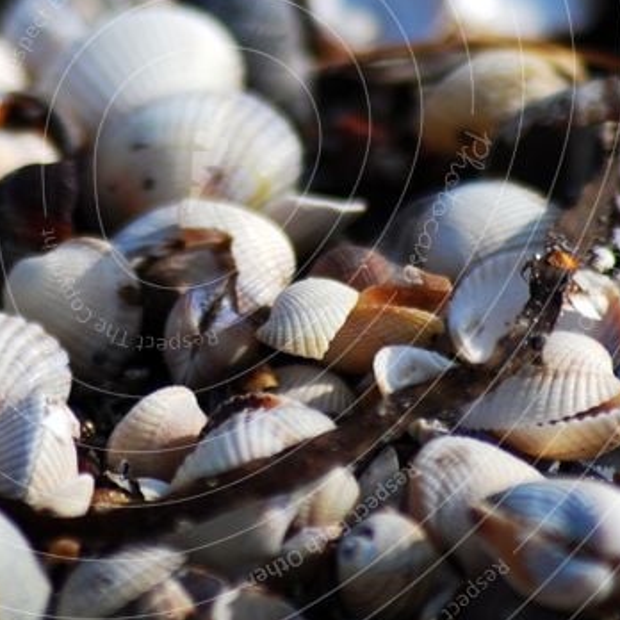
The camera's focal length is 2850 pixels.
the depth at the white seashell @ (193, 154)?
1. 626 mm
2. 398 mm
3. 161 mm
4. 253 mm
2. 398 mm
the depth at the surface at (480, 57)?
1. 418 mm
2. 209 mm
1. 418 mm
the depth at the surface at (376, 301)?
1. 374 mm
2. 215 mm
1. 374 mm
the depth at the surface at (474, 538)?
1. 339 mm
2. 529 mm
1. 339 mm
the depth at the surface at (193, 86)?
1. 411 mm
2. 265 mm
1. 411 mm
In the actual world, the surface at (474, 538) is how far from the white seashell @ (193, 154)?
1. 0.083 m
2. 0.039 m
1. 0.083 m
